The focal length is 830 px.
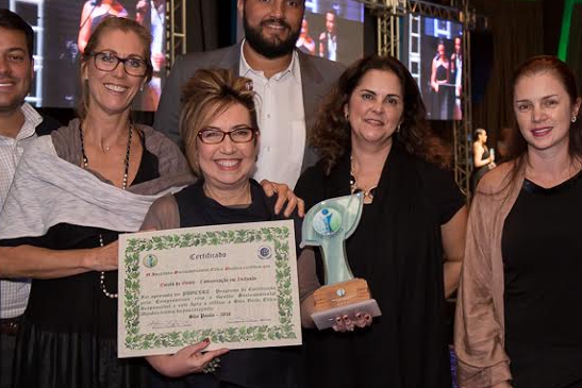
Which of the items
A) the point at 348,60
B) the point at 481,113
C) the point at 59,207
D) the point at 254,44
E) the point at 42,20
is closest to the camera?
the point at 59,207

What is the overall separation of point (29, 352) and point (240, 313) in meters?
0.61

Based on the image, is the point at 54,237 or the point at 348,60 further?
the point at 348,60

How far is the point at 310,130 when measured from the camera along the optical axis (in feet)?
9.00

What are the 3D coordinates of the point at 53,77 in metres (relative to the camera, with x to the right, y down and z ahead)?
(-1.91, -0.94, 6.73)

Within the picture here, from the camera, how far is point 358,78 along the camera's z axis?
2535mm

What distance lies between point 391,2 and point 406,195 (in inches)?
362

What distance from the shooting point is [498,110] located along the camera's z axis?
15618mm

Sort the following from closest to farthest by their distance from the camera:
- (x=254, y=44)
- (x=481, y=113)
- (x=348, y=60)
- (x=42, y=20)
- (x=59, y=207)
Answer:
(x=59, y=207) → (x=254, y=44) → (x=42, y=20) → (x=348, y=60) → (x=481, y=113)

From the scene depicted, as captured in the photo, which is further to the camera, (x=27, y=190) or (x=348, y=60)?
(x=348, y=60)

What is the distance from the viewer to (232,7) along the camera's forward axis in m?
9.12

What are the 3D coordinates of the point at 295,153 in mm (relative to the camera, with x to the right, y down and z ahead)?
(16, -152, 3103)

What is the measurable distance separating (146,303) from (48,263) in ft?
1.02

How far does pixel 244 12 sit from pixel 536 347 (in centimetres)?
161

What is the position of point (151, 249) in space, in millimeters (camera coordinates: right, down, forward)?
(-334, 132, 2026)

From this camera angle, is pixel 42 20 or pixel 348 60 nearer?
pixel 42 20

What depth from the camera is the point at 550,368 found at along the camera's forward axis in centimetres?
236

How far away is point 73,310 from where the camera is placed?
7.27 feet

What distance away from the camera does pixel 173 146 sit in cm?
243

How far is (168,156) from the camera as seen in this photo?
2397 mm

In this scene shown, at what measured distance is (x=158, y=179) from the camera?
90.2 inches

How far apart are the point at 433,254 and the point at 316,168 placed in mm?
457

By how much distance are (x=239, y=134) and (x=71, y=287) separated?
60 centimetres
